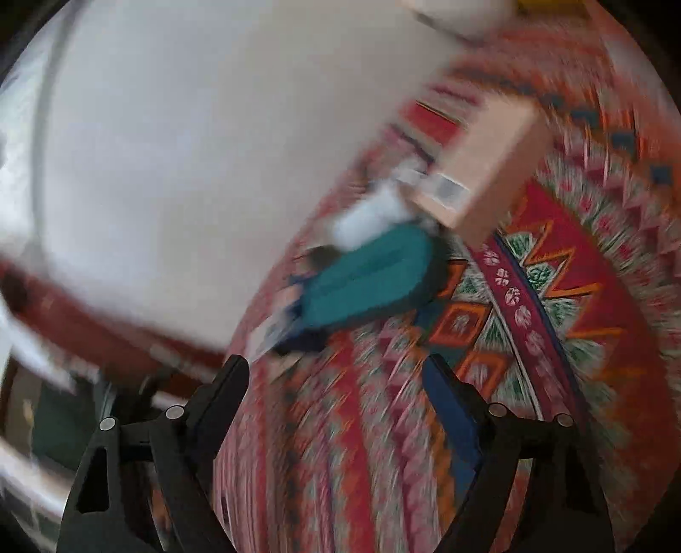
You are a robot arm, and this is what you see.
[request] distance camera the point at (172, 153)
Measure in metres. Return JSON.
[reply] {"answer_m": 0.385}
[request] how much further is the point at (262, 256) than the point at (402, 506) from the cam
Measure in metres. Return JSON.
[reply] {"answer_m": 0.454}
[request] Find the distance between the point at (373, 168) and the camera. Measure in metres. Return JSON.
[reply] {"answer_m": 0.304}
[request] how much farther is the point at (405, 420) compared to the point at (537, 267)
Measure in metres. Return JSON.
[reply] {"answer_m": 0.035}
